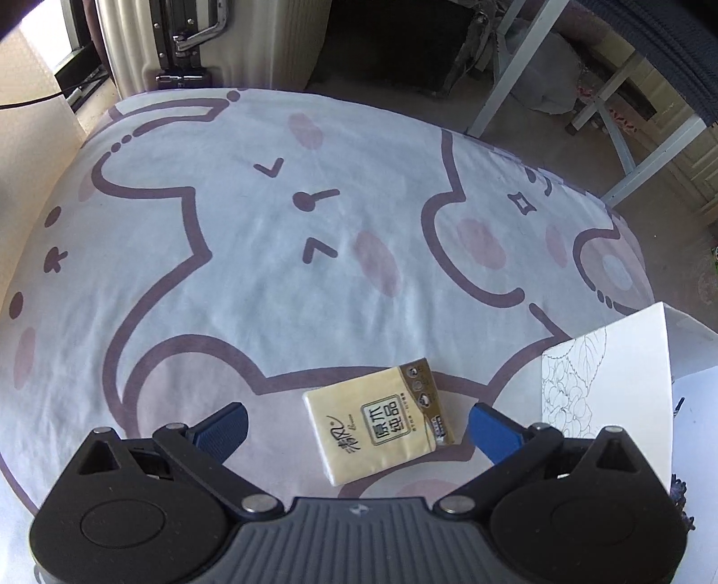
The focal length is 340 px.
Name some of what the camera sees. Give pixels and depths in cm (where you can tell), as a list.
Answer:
- ribbed suitcase (179, 40)
- flower line drawing (568, 397): 19.7 cm
- tissue pack (382, 426): 17.2 cm

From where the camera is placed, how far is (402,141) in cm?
26.9

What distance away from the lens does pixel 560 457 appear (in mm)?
80

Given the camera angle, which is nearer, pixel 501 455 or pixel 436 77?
pixel 501 455

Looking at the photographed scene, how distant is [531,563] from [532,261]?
0.279m

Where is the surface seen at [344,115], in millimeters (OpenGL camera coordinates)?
(-13, 195, -263)

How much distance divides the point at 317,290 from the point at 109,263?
15.9cm

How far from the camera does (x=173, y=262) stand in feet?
0.664

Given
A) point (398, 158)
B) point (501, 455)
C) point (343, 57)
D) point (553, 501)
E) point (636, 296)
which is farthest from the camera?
point (343, 57)

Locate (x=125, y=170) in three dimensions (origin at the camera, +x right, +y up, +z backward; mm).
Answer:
(-202, 137, -216)

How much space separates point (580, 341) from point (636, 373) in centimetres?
5.7

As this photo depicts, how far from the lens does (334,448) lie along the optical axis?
164mm

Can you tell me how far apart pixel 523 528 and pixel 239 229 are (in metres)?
0.230

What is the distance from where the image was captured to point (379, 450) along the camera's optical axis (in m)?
0.168

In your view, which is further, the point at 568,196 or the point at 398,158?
the point at 568,196

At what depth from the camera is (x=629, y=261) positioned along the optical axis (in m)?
0.312

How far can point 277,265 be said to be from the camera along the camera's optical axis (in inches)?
8.47

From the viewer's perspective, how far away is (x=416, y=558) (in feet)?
0.151
